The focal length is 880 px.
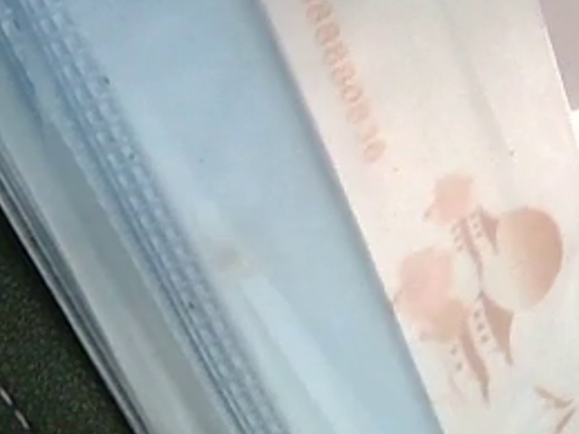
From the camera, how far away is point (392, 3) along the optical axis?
91 millimetres

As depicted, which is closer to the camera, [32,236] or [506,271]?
[32,236]

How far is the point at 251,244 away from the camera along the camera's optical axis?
0.277ft

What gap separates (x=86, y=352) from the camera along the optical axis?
0.280 ft

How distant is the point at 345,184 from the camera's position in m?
0.090

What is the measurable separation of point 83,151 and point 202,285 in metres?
0.016

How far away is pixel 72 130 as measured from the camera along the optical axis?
7.5cm

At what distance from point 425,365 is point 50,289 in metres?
0.042

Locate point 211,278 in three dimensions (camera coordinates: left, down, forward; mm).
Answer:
(7, 6, 82)

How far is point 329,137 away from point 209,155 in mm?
14

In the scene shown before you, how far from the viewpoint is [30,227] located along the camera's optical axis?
7.7cm

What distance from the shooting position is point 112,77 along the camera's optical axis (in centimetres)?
7.6

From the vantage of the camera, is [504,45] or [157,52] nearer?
[157,52]

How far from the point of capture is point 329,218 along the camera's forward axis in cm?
9.0

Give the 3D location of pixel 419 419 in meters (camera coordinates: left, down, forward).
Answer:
(-0.015, 0.023, 0.099)

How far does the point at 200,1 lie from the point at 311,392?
40mm

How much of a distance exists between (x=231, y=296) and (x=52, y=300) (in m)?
0.017

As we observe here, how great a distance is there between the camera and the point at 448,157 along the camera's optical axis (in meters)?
0.097

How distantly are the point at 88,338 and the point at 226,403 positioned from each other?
15 mm

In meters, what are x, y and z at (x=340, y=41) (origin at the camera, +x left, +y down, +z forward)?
(-0.005, -0.017, 0.089)

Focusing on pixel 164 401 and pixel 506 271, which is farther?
pixel 506 271
